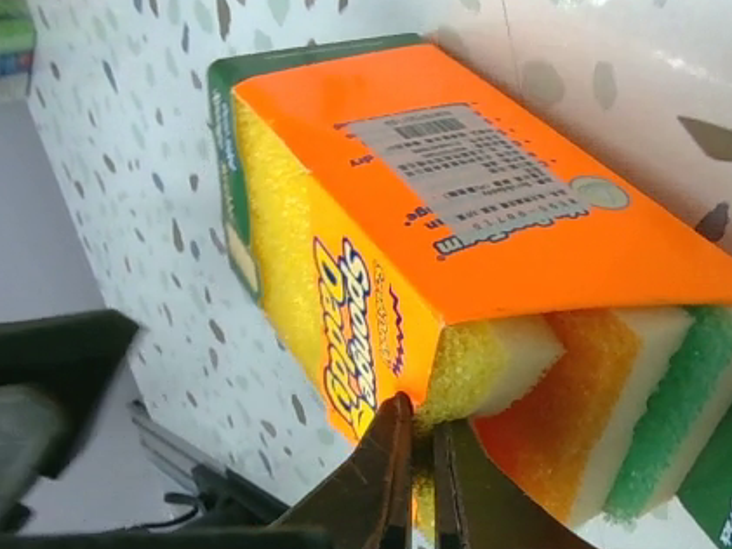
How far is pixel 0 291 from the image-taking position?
2.277 feet

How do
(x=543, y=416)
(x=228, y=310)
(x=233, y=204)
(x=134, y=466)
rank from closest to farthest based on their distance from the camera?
1. (x=543, y=416)
2. (x=233, y=204)
3. (x=228, y=310)
4. (x=134, y=466)

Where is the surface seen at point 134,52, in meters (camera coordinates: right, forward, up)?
(-0.131, 0.415, 0.126)

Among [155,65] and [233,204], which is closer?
[233,204]

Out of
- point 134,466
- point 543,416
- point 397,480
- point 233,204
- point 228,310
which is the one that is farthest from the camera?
point 134,466

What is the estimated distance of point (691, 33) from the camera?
0.490ft

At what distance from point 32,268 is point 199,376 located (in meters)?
0.28

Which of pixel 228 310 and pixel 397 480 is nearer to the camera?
pixel 397 480

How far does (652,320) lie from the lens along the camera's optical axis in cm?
11.7

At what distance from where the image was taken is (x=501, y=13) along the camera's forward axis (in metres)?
0.19

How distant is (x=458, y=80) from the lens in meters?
0.19

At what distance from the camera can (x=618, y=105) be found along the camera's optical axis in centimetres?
16.9

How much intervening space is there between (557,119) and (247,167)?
0.08 metres

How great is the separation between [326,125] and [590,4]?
7.2cm

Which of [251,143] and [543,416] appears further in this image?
[251,143]

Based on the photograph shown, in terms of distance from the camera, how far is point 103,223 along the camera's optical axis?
1.983 ft

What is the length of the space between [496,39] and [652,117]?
0.177 ft

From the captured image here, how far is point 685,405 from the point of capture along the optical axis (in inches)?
5.09

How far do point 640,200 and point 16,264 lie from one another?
682 mm

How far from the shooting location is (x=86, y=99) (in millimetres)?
521

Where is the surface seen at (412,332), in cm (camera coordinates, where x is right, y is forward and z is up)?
(0.8, 11.9, -1.0)

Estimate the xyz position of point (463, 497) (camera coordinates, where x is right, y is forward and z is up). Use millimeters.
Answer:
(13, 88, -30)
